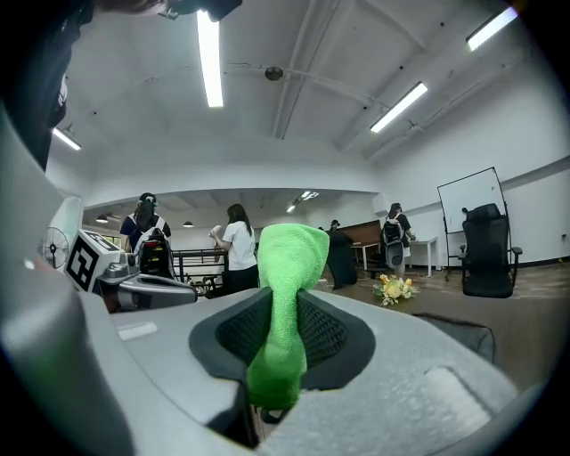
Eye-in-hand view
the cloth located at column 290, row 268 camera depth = 11 cm
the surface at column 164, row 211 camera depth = 460 cm
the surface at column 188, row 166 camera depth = 212 cm
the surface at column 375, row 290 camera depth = 57 cm
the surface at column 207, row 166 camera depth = 221 cm
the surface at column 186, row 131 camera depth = 215 cm
